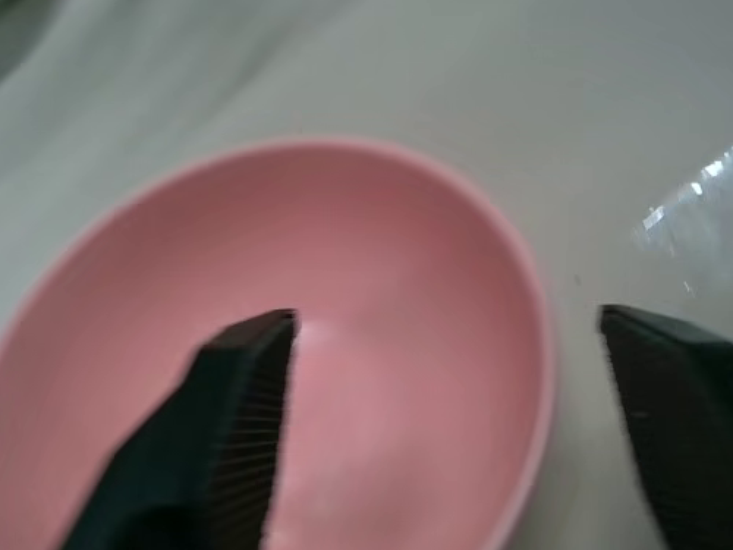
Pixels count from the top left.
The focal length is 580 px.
**Who's farther from the camera here, pixel [695, 389] or pixel [263, 55]? Reply in plain English.**
Pixel [263, 55] is the farther one.

**Is pixel [276, 471] nearer the camera than pixel [527, 169] is? Return a boolean.**
True

**distance from camera to pixel [667, 247]? Round it. Reply in plain English.**
15 centimetres or so.

**I'd like the distance from the camera to pixel [301, 49]. Round it. Reply in plain English.**
Depth: 22 centimetres.

**Give me the range from the camera to pixel [132, 241]. Round it. Reply in plain English.**
The camera is 19 centimetres from pixel [132, 241].

**Say how far pixel [301, 49] is from pixel [667, 247]. Round it. Reply in plain English.**
I'd say 15 centimetres.

**Checking: how far is pixel [263, 55] from pixel [527, 169]? Round it. Reply in plain English.**
Roughly 12 centimetres.

